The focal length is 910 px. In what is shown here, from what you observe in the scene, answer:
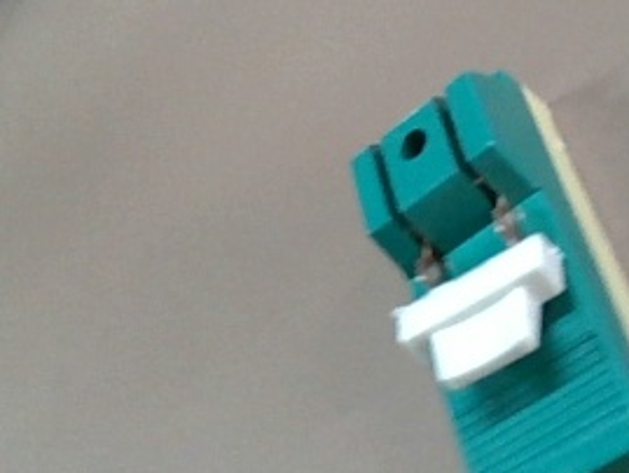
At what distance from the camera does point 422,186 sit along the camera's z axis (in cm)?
21.5

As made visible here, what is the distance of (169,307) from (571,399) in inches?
8.18

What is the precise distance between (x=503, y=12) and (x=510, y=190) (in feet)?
0.34

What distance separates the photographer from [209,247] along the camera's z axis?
35.6 cm

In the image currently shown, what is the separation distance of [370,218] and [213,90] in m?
0.20

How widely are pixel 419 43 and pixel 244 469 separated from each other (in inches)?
6.08

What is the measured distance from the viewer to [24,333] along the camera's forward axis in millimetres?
436

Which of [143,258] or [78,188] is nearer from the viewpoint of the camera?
[143,258]

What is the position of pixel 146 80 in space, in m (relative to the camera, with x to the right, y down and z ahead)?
(-0.080, -0.075, 0.453)

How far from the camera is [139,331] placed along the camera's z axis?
36.8 cm

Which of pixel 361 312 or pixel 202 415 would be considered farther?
pixel 202 415

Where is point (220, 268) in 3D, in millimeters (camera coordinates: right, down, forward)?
(-34, 12, 346)

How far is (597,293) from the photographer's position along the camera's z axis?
194 mm

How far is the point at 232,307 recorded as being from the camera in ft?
1.08

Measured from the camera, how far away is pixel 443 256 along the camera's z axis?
0.730 feet

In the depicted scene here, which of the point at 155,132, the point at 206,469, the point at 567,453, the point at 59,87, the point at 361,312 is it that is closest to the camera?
the point at 567,453

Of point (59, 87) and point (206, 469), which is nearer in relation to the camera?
point (206, 469)

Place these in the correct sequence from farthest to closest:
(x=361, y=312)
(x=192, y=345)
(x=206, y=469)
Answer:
(x=192, y=345) > (x=206, y=469) > (x=361, y=312)

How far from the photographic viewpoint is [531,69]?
0.890ft

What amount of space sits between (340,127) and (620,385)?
0.17m

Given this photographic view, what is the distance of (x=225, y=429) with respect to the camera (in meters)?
0.31

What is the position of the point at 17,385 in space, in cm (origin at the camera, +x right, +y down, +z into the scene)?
(-13.0, 6.6, 42.0)

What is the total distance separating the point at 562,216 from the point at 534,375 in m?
0.04
